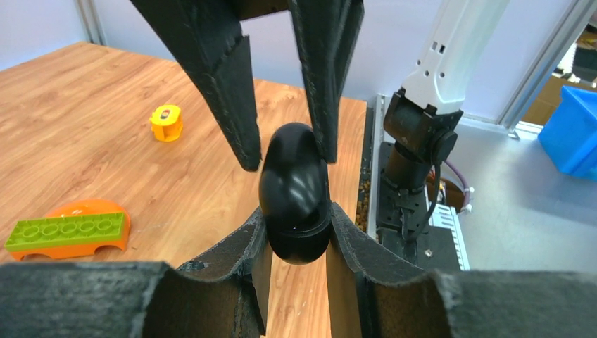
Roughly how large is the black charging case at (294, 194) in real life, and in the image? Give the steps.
Actual size ≈ 6.3 cm
Endpoints: (291, 122), (297, 264)
Size in the image = √((297 − 291)² + (264 − 122)²) = 142 px
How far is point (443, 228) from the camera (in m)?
0.416
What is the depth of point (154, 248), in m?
0.338
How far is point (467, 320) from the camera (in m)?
0.032
